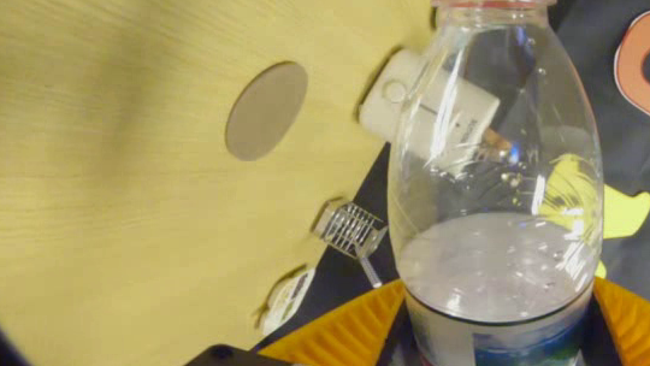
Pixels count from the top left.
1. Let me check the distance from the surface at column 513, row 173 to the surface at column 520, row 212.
1.1 cm
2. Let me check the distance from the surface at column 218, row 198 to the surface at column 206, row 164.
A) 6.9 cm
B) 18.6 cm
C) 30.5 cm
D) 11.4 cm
A
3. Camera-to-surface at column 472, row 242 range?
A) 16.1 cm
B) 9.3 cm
B
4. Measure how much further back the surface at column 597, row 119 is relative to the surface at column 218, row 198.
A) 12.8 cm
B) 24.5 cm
B
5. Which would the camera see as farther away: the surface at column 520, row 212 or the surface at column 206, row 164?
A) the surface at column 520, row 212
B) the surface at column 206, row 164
B
